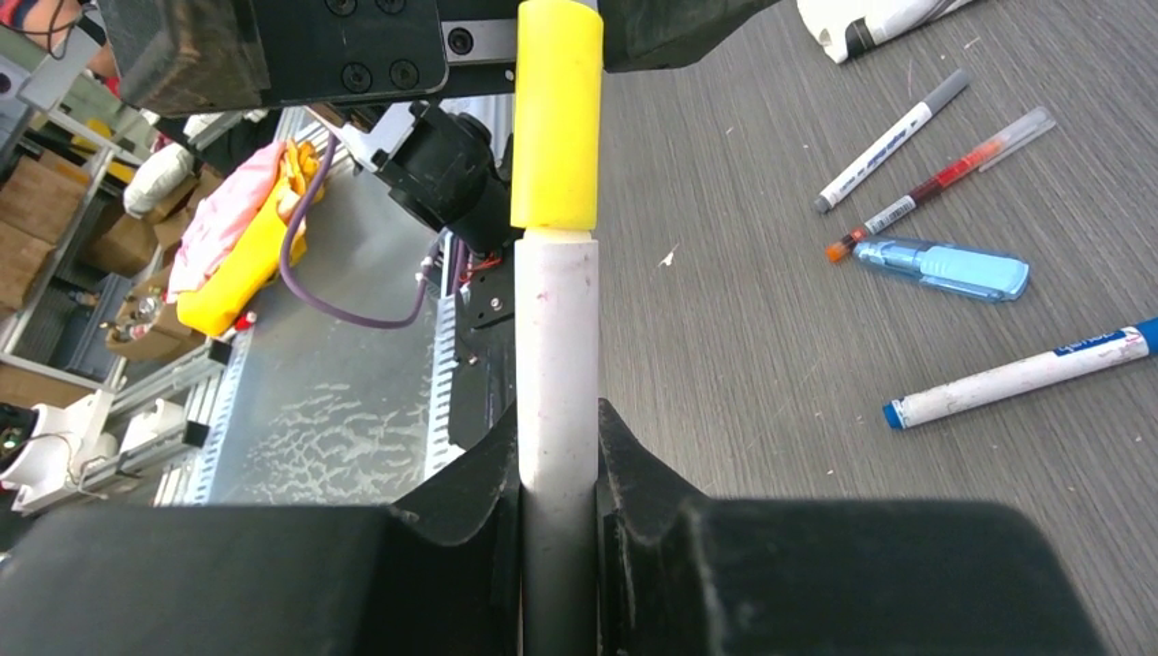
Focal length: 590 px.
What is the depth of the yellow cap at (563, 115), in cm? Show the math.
Actual span ≈ 1.2 cm
Opposite edges: (514, 114), (600, 117)
Span in the image = √((600 − 514)² + (117 − 114)²) = 86 px
Distance = focal length × actual span / span in the image = 590 × 1.2 / 86 = 8.2 cm
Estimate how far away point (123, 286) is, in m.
3.466
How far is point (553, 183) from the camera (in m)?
0.082
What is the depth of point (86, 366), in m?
3.303
